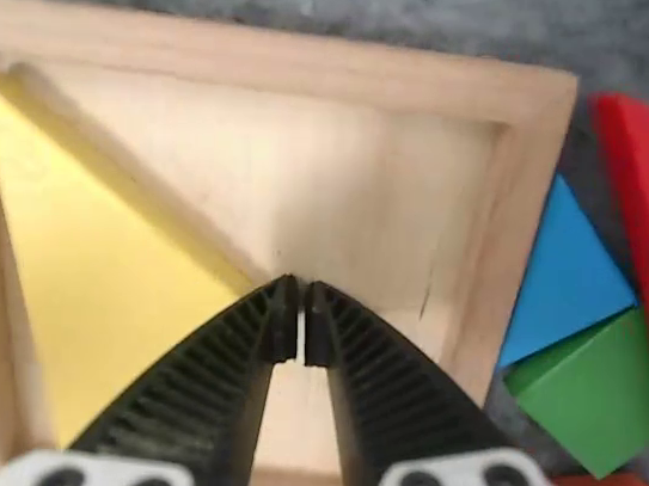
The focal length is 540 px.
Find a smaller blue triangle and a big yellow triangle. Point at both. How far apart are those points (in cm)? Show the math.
Smaller blue triangle: pixel (562, 275), depth ≈ 11.6 cm
Big yellow triangle: pixel (91, 247), depth ≈ 12.0 cm
Gap across the image ≈ 10.2 cm
Depth gap = 12.0 - 11.6 = 0.4 cm
Total distance = √(gap across the image² + depth gap²) = √(10.2² + 0.4²) = 10.2 cm
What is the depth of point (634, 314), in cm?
11.8
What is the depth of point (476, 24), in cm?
10.5
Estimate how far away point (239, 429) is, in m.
0.088
